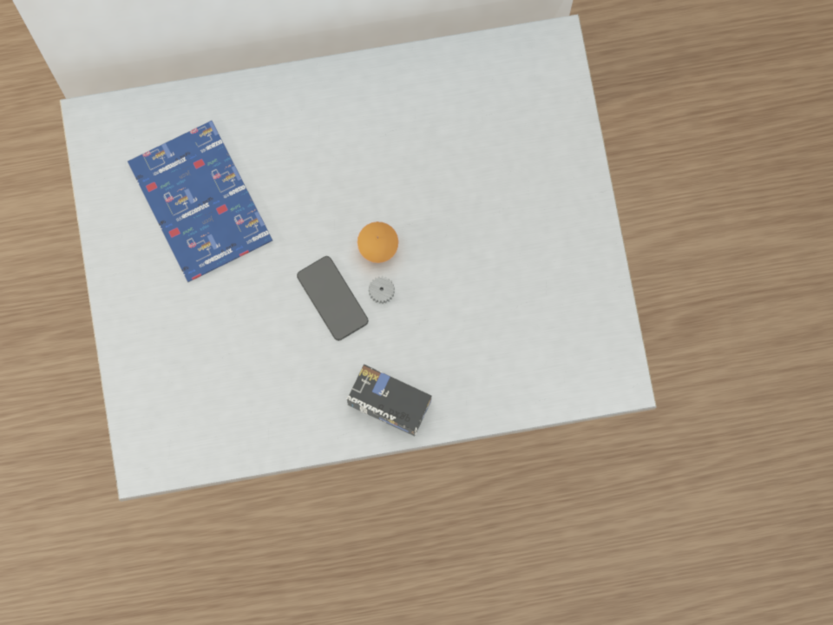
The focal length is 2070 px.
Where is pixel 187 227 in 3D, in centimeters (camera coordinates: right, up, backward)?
(-40.7, 15.1, -368.8)

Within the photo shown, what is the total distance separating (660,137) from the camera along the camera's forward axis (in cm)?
470.3

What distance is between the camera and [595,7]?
4.761 metres

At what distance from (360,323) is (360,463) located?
3.120 ft

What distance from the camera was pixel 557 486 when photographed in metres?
4.551

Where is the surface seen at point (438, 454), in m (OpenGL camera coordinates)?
(0.049, -0.312, -4.562)

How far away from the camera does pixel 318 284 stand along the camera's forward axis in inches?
144.58

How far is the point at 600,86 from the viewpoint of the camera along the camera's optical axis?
4.725m

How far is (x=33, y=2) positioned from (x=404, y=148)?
71.8cm

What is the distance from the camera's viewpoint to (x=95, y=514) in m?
4.532

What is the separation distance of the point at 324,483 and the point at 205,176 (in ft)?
3.475

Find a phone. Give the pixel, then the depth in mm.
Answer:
(332, 298), 3668 mm

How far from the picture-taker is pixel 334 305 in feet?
12.026

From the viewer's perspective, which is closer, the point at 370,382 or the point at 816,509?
the point at 370,382

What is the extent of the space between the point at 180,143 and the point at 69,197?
1015 mm

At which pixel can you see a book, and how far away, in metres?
[200,200], 3.697 metres

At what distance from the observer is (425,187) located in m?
3.716

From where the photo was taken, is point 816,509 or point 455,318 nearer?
point 455,318

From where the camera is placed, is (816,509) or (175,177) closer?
(175,177)
